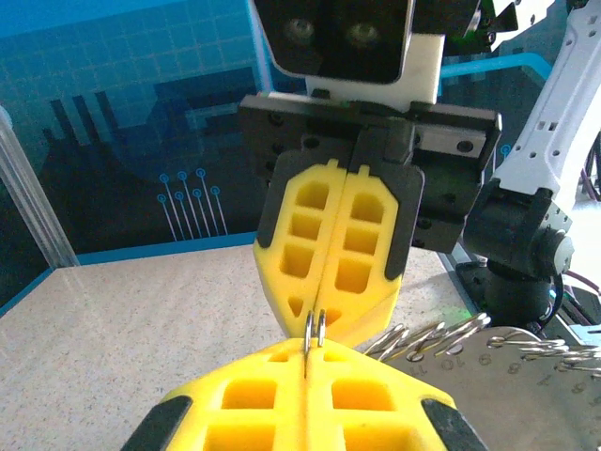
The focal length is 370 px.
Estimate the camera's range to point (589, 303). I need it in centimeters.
40.7 cm

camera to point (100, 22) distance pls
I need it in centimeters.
57.9 cm

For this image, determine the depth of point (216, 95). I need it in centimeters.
62.5 cm

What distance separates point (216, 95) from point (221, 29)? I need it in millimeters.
102 mm

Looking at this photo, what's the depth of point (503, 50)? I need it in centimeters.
56.9 cm

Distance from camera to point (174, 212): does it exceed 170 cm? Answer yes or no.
no

